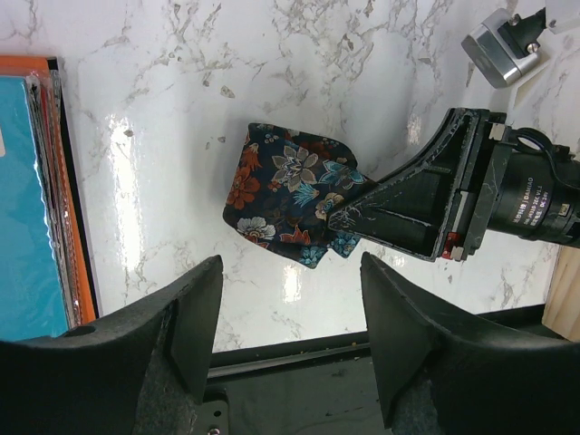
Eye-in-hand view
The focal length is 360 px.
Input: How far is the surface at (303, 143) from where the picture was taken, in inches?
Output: About 10.2 inches.
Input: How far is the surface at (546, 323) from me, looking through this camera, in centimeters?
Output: Around 42.2 centimeters.
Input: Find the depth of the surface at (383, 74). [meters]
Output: Somewhere near 0.287 meters.
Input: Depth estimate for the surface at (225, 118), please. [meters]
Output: Roughly 0.261 meters from the viewpoint.
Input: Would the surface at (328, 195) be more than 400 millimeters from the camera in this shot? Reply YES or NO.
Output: NO
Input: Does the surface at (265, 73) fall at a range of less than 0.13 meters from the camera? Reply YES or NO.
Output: NO
